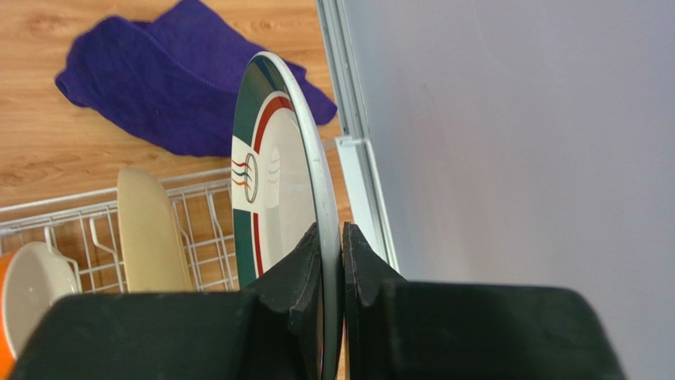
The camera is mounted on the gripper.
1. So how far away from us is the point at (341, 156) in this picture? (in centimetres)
23.8
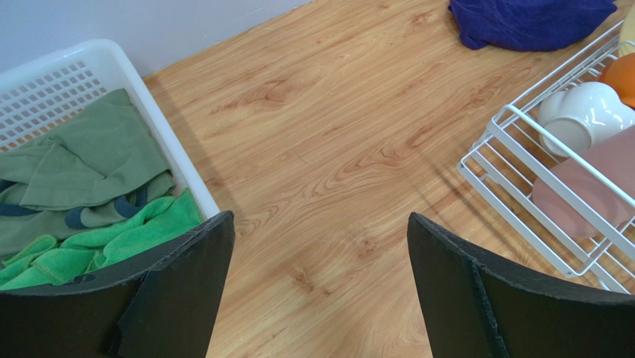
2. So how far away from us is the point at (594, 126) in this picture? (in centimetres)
33.9
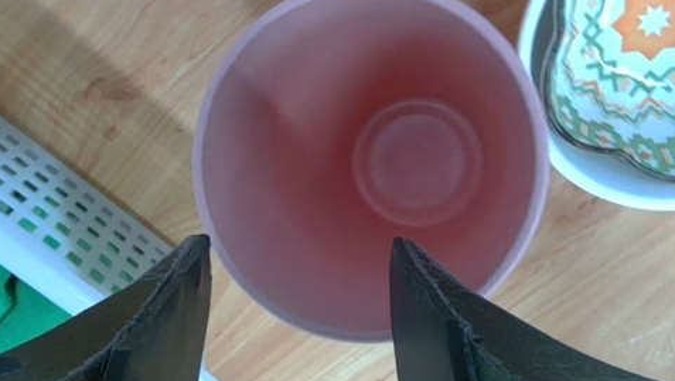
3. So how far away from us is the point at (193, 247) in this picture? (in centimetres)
13.0
